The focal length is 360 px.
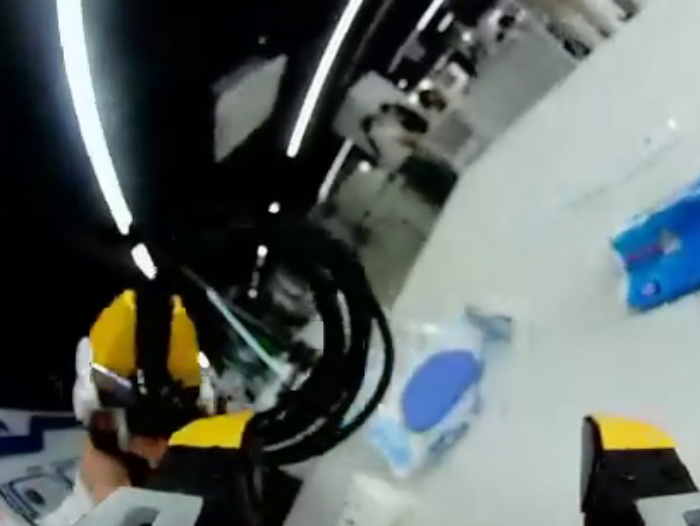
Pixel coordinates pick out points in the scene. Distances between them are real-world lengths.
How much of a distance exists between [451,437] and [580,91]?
0.70 m

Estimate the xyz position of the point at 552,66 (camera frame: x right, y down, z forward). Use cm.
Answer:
(56.0, -57.5, 81.7)

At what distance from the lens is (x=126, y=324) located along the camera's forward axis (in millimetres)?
118

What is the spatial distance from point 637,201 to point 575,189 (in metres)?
0.14

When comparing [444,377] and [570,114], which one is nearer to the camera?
[444,377]

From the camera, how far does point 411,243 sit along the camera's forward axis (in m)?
4.74

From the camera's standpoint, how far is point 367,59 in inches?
154.21

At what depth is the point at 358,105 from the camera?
416.6 cm

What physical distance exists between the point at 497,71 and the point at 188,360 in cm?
116.4

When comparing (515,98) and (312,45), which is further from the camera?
(312,45)

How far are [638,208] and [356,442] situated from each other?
0.55 m

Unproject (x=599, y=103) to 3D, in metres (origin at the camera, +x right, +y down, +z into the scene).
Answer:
(0.415, -0.277, 0.472)

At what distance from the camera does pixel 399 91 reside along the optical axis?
378.9 cm

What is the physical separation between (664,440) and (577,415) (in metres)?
0.18

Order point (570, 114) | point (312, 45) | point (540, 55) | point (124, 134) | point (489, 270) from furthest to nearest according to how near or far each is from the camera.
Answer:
point (312, 45), point (124, 134), point (540, 55), point (570, 114), point (489, 270)

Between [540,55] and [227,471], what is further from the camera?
[540,55]

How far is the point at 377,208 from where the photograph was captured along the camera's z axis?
188.37 inches

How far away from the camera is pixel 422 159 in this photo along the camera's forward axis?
3589 millimetres

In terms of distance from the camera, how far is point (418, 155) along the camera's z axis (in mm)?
3583

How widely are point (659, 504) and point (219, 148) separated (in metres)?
3.90

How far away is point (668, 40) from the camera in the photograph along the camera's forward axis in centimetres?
33.0

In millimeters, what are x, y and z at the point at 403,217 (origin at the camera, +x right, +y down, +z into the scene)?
(685, -591, 4660)

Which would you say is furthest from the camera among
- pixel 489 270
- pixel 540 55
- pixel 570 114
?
pixel 540 55
